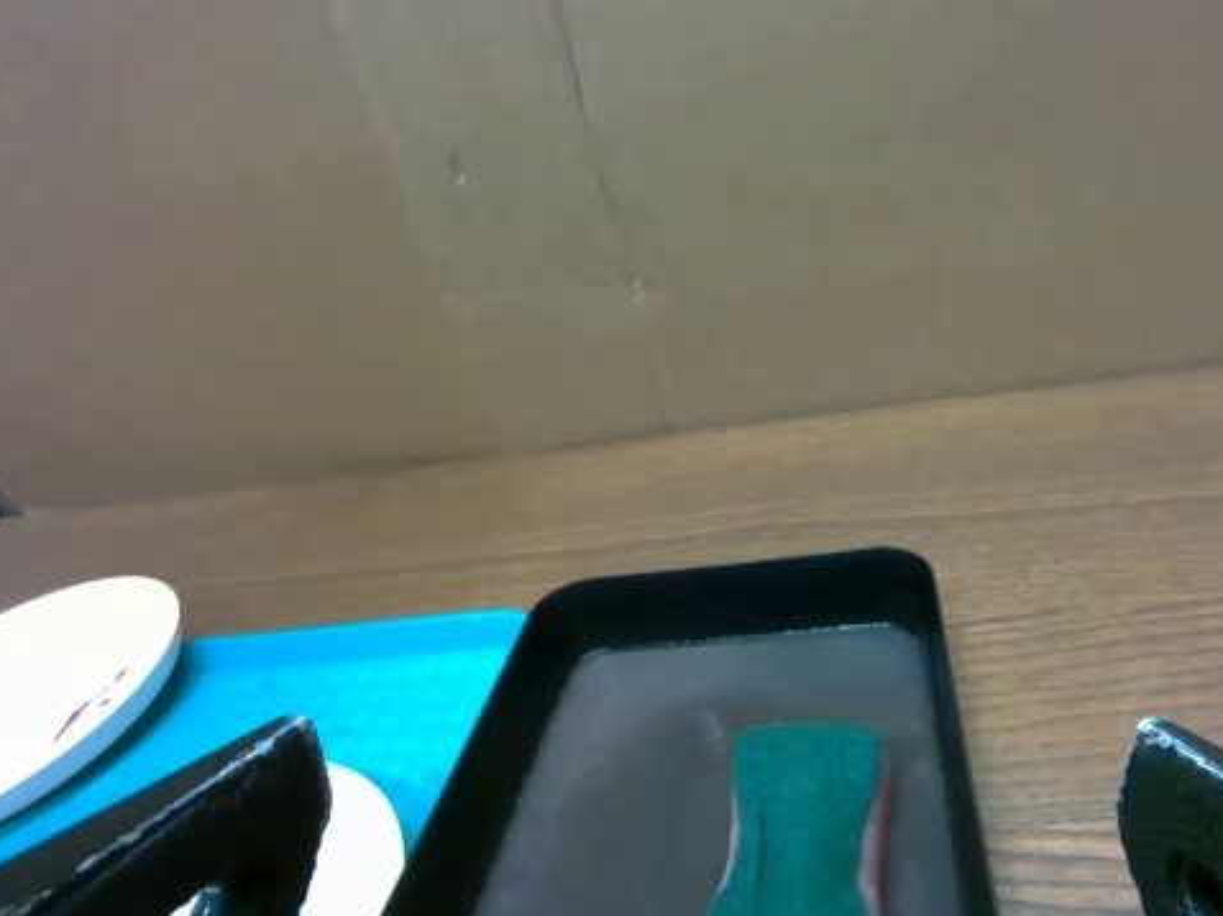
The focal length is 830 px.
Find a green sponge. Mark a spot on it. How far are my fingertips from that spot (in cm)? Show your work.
Where the fingertips would meet: at (717, 762), depth ≈ 9.5 cm
Green sponge: at (809, 766), depth ≈ 28.7 cm
Forward = object depth - fingertip depth = 28.7 - 9.5 = 19.2 cm
Right of the fingertips ≈ 3.1 cm
Down from the fingertips ≈ 7.2 cm
Total distance = sqrt(forward^2 + right^2 + down^2) = sqrt(19.2^2 + 3.1^2 + 7.2^2) = 20.7 cm
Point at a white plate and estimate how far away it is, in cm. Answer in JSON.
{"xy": [42, 681], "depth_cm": 47.4}
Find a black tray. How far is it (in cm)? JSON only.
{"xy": [671, 656], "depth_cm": 40.3}
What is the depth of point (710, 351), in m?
0.621
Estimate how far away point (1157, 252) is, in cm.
53.8
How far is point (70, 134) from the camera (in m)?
0.614
